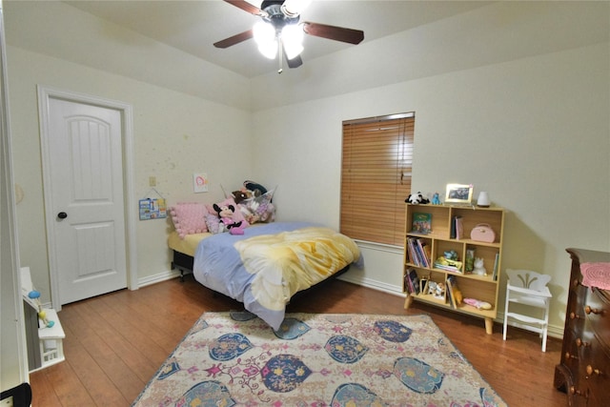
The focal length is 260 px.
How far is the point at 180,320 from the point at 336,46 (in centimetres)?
309

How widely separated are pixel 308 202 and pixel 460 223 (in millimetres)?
1880

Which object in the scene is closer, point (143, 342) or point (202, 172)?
point (143, 342)

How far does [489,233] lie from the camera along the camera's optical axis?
2281 mm

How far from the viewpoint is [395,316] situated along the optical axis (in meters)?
2.47

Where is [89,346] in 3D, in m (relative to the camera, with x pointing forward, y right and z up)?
(2.00, -1.66, -1.10)

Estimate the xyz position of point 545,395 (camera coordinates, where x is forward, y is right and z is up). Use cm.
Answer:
(160, 148, -118)

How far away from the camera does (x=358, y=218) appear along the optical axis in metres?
3.29

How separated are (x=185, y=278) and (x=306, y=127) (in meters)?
2.58

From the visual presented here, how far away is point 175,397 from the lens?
4.99 ft

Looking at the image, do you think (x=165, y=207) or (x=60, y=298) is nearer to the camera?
(x=60, y=298)

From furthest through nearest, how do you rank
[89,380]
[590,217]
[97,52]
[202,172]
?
[202,172] → [97,52] → [590,217] → [89,380]

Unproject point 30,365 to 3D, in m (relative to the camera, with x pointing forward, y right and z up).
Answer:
(1.75, -1.84, -1.09)

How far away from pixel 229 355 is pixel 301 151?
260cm

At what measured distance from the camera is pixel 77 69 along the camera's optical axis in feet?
8.16

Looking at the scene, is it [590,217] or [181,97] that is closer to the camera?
[590,217]

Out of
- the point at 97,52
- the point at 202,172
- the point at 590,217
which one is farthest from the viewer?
the point at 202,172

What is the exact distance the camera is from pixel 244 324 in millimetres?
2301

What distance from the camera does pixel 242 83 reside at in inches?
143

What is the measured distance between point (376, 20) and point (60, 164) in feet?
10.5

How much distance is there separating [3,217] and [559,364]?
2697mm

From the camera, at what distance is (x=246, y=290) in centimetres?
219

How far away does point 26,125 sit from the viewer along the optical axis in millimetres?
2264
